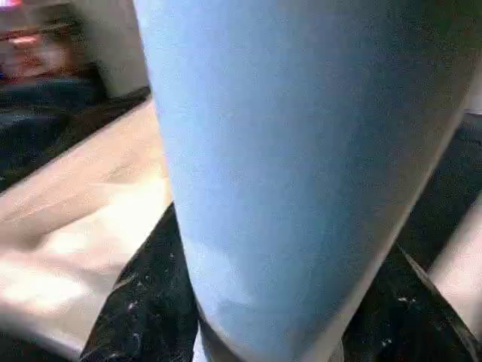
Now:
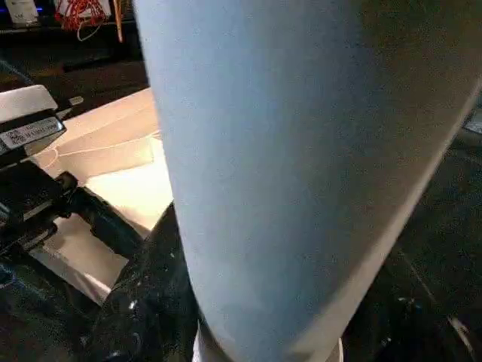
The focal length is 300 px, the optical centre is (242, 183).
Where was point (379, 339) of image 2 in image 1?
on the gripper
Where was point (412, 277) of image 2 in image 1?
on the gripper
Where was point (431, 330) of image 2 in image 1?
on the gripper
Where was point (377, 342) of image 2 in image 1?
on the gripper
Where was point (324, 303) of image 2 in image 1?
on the gripper
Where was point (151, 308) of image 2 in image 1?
on the gripper
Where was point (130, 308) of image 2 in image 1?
on the gripper
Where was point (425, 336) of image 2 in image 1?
on the gripper
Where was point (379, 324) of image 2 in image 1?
on the gripper
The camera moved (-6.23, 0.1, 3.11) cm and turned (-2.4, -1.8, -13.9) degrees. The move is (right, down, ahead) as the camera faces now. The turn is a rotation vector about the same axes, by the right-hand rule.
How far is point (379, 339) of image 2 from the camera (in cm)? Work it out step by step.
Match in image 1: it moves with the camera, so can't triangulate
Depth by eye: about 7.0 cm
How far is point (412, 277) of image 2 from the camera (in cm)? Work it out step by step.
Match in image 1: it moves with the camera, so can't triangulate
Depth by eye: about 7.0 cm
